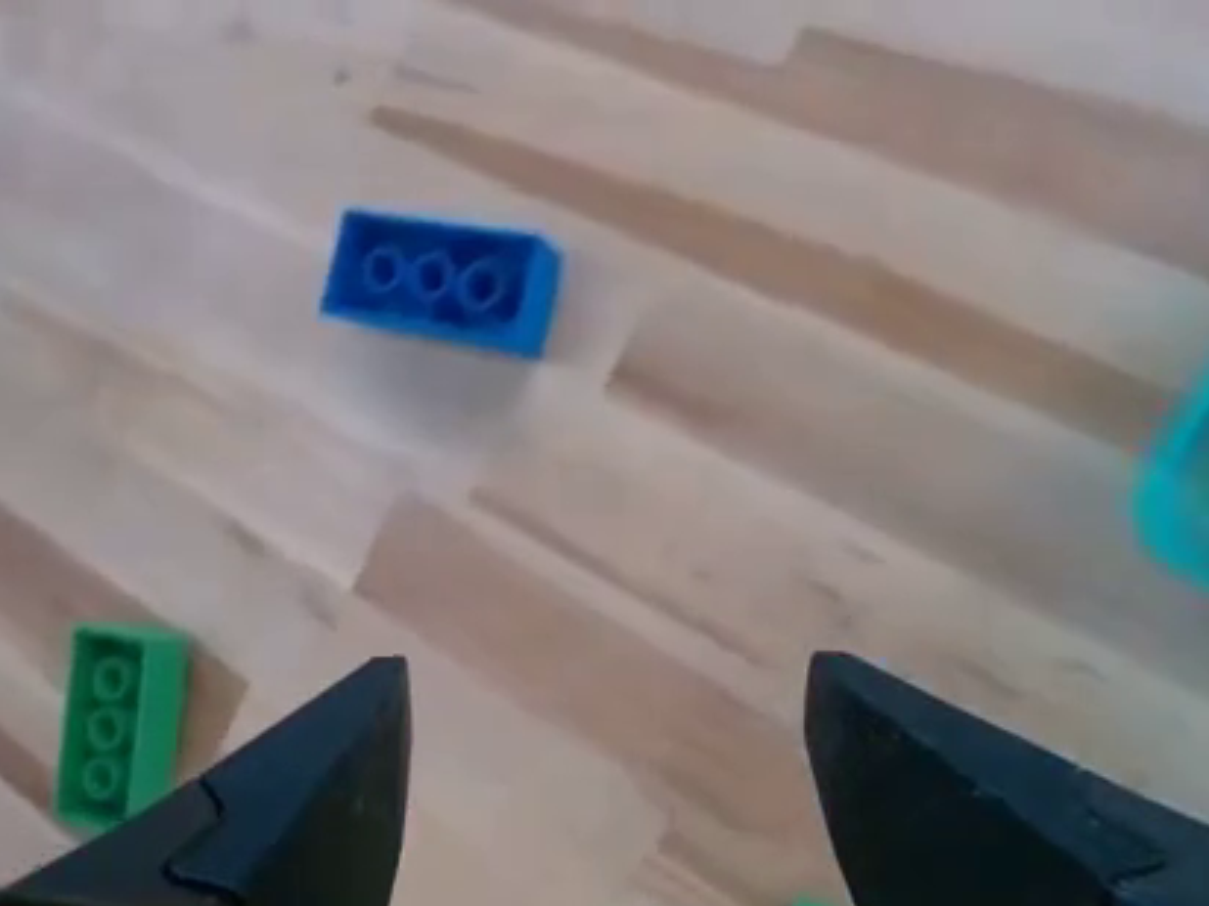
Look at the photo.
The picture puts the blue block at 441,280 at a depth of 28 cm.
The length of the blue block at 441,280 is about 7 cm.
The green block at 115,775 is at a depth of 30 cm.
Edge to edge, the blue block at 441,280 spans 3 cm.
